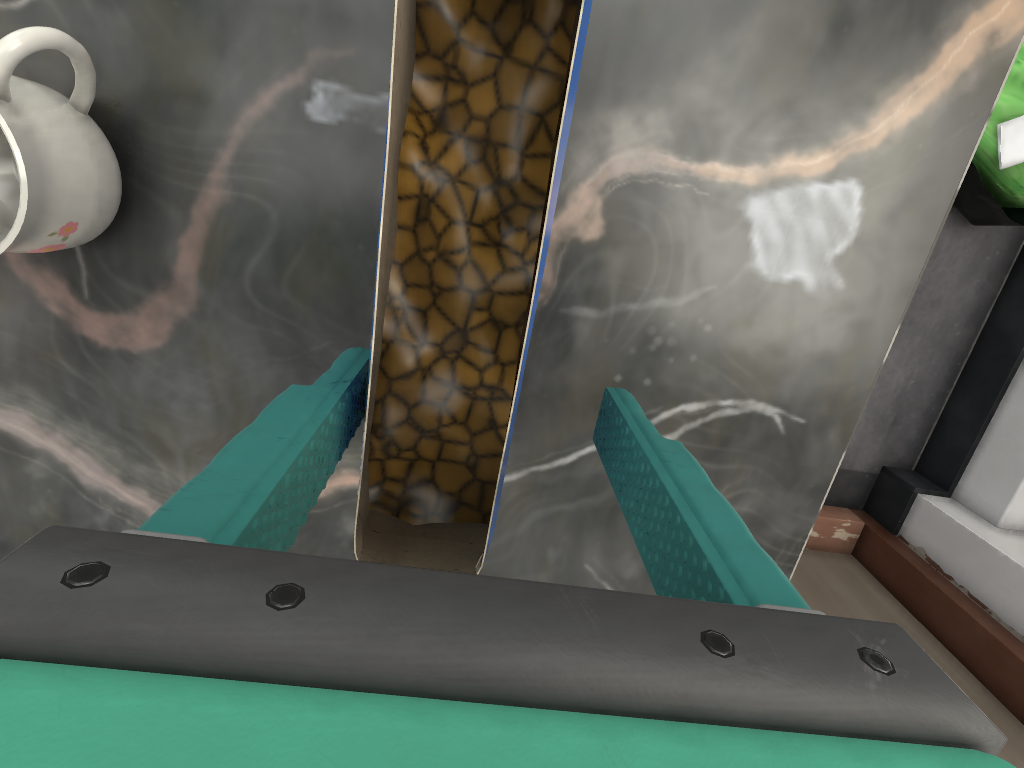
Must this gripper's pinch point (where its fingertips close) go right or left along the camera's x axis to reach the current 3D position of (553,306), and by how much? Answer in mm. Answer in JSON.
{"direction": "right", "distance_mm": 30}

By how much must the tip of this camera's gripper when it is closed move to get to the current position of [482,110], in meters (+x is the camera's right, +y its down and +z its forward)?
(0.000, -0.098, -0.030)

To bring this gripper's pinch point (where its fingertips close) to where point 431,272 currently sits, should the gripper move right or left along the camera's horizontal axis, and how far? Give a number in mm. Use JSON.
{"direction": "left", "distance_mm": 19}

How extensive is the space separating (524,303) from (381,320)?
52mm

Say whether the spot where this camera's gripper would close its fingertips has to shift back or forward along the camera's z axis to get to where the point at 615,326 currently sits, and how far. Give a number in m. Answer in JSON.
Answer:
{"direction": "forward", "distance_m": 0.054}

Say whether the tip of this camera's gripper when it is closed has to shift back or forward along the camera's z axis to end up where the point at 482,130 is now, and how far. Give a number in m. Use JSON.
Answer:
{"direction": "back", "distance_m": 0.028}

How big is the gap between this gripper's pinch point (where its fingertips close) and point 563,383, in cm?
7.3

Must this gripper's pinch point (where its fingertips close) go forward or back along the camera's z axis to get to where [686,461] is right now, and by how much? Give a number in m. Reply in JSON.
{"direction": "back", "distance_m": 0.055}

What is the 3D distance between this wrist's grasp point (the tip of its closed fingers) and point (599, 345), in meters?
0.082

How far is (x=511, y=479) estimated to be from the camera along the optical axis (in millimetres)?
289

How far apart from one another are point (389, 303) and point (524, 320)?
2.09 inches

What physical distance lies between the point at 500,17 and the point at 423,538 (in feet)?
0.610

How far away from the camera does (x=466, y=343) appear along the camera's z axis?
19.5cm

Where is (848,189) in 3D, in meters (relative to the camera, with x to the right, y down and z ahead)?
(0.157, -0.091, 0.243)

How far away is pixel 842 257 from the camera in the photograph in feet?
0.835

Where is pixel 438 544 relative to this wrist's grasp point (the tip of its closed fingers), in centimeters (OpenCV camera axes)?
(-1.8, 5.6, -1.1)

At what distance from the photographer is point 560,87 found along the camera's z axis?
174 mm

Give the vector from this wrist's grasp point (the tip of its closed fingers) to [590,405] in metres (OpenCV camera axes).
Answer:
(0.051, 0.006, 0.068)

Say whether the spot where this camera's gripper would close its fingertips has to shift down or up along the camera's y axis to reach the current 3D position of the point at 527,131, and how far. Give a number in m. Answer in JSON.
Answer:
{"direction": "up", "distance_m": 0.091}

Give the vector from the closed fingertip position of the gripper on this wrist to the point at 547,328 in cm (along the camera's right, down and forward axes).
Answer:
(2.7, -3.3, 5.3)
